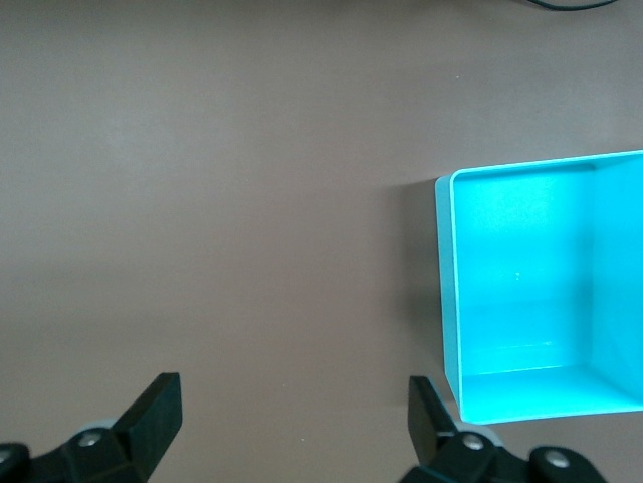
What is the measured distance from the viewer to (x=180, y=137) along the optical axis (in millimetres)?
528

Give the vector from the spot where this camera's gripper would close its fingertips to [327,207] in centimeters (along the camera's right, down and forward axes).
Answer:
(1.5, -10.9, 37.9)

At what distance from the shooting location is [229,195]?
54.1 cm

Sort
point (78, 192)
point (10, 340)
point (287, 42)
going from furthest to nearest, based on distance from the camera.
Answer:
1. point (10, 340)
2. point (78, 192)
3. point (287, 42)

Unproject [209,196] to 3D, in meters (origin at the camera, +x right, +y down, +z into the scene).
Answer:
(-0.159, -0.064, 0.541)

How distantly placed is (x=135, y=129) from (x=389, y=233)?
1.239 ft

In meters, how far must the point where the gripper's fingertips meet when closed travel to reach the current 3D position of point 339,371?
0.442

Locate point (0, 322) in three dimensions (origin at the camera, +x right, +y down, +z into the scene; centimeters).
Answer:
(-48.2, 11.8, 57.4)

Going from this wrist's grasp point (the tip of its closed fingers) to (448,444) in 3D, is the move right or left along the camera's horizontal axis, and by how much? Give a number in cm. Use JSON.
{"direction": "right", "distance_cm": 4.5}

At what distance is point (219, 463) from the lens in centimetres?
61.2

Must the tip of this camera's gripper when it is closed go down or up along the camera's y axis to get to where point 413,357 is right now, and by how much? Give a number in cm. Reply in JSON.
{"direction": "down", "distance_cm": 11.1}

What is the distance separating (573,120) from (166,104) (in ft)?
1.803

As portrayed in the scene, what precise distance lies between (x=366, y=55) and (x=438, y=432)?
19.60 inches

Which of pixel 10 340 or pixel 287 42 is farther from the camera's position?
pixel 10 340

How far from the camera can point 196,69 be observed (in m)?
0.513

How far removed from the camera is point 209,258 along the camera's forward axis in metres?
0.556

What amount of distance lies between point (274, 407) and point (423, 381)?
512 mm

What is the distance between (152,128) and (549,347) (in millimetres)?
649

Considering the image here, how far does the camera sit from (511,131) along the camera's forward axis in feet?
1.717

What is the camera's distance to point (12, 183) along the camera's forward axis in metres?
0.540

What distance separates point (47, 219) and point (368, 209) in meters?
0.455

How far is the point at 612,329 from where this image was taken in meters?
0.526

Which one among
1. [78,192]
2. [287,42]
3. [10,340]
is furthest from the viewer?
[10,340]

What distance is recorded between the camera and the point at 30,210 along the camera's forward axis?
0.547m

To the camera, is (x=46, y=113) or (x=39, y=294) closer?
(x=46, y=113)

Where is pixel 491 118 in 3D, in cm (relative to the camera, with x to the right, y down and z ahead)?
(22.6, -16.8, 52.1)
